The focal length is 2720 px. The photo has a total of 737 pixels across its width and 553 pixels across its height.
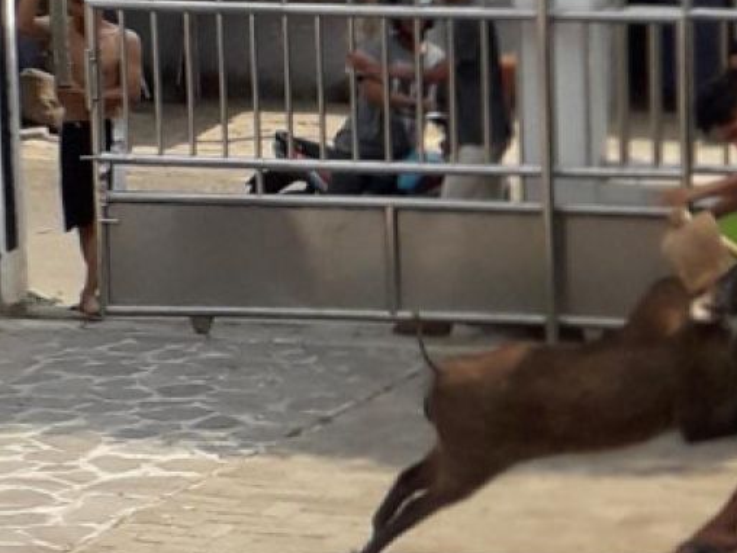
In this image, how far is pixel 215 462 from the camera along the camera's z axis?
937cm

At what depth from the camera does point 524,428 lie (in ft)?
25.4

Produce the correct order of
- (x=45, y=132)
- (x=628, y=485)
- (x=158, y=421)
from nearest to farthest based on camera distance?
(x=628, y=485) < (x=158, y=421) < (x=45, y=132)

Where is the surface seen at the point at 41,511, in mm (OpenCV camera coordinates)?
(-1049, 753, 8736)

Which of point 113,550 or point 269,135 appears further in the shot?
point 269,135

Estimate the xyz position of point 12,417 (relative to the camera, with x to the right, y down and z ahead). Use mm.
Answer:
(-1306, 516, 9980)

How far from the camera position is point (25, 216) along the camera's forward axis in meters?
11.7

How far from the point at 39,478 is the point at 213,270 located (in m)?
2.24

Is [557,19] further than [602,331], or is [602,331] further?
[557,19]

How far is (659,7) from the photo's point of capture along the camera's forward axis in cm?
1031

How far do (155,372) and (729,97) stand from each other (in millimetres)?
3558

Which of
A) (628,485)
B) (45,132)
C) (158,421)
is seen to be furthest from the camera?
(45,132)

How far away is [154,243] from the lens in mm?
11269

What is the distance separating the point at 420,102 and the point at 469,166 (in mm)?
352

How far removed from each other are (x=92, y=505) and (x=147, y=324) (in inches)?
105

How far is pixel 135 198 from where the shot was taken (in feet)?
36.8

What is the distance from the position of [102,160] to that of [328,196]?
3.19 ft

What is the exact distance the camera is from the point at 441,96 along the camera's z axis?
35.6ft

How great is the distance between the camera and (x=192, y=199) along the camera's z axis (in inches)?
439

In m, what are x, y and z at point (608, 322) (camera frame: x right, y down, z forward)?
(0.92, 0.18, 10.50)

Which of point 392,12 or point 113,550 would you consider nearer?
point 113,550

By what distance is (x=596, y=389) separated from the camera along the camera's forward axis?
7.68 m

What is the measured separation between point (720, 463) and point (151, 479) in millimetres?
1984
